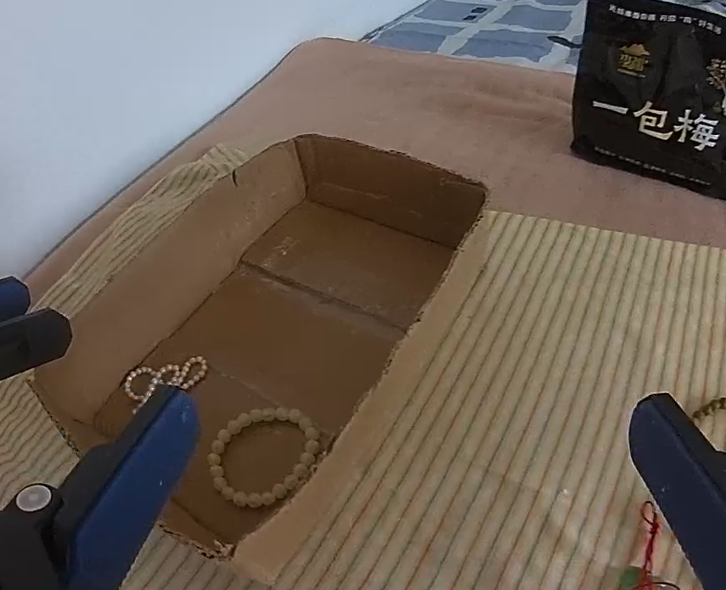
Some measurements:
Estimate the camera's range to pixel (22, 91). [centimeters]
36.2
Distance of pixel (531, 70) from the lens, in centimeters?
54.1
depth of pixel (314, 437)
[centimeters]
26.9
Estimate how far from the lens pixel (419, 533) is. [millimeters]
235
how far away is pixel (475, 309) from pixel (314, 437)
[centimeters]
13.0
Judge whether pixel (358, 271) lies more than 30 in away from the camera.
no
